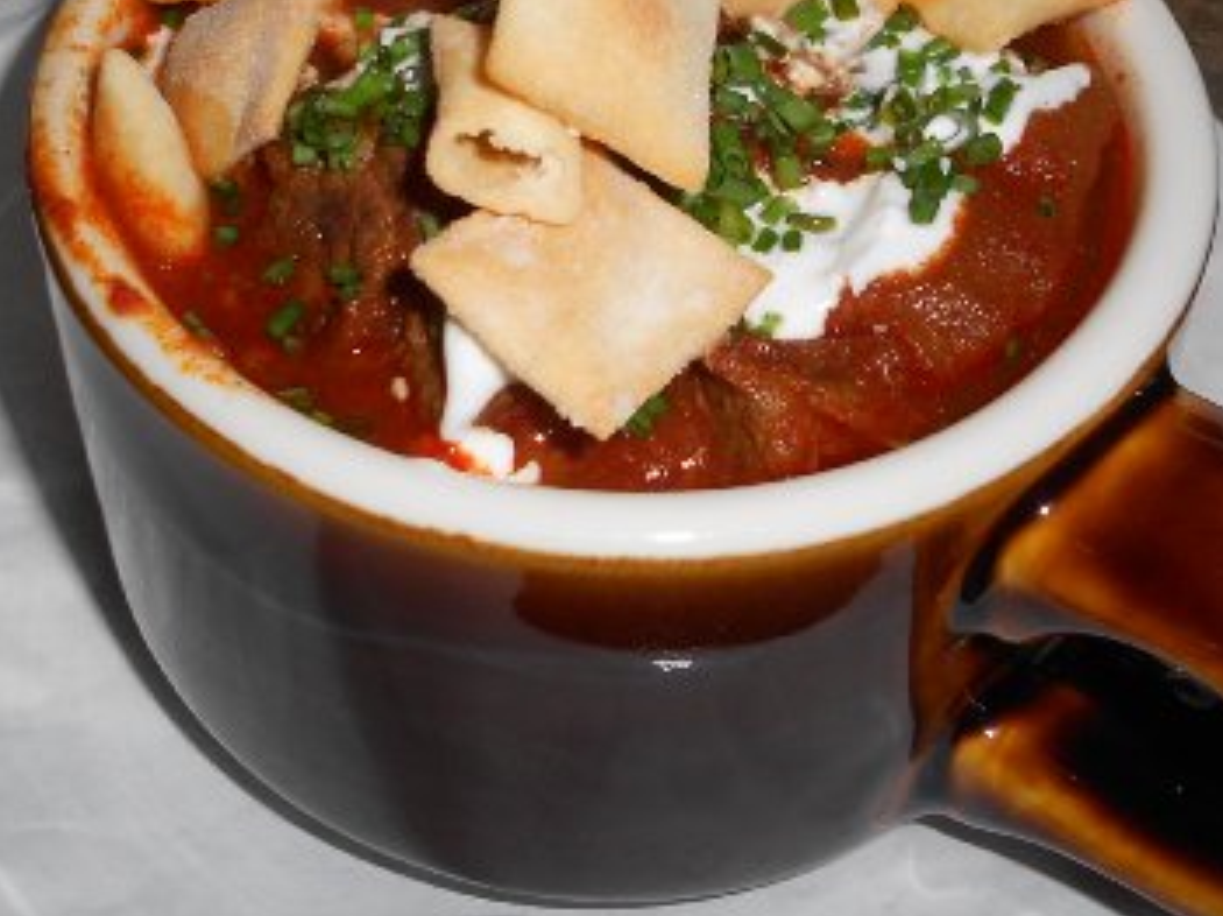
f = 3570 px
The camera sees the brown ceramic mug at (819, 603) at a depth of 33 centimeters.
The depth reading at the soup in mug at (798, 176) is 36 centimeters.
